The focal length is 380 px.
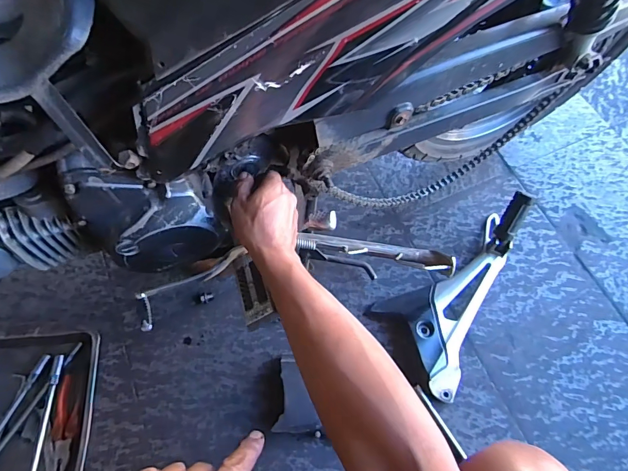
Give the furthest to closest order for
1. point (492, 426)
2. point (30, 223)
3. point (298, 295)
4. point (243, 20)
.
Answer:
point (492, 426) → point (30, 223) → point (298, 295) → point (243, 20)

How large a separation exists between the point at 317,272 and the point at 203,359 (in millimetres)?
266

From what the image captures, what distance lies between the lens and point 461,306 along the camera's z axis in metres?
0.709

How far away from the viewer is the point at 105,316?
29.74 inches

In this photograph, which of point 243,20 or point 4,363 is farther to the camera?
point 4,363

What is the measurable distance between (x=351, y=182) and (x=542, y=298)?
45.2 cm

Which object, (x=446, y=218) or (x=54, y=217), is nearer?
(x=54, y=217)

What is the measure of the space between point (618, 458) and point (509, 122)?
1.990 ft

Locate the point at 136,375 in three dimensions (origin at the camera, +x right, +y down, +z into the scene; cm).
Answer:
(-32.1, 25.4, 71.2)

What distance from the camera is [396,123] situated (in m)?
0.484

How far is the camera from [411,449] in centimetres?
28.6

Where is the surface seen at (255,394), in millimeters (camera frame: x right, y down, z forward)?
(-103, 283, 687)

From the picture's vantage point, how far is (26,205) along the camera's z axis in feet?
1.362

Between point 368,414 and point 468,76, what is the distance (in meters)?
0.417

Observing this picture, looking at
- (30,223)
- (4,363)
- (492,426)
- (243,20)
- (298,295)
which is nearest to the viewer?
(243,20)

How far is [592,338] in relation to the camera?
27.19 inches

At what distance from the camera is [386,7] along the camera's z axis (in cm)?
27.6

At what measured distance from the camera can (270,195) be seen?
1.448 feet

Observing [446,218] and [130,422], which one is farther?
[446,218]

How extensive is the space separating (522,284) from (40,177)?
2.564ft

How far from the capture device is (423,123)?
49.8 centimetres

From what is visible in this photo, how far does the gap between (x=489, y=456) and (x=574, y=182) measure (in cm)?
73.9

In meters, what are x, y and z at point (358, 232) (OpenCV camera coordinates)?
(0.095, -0.007, 0.801)
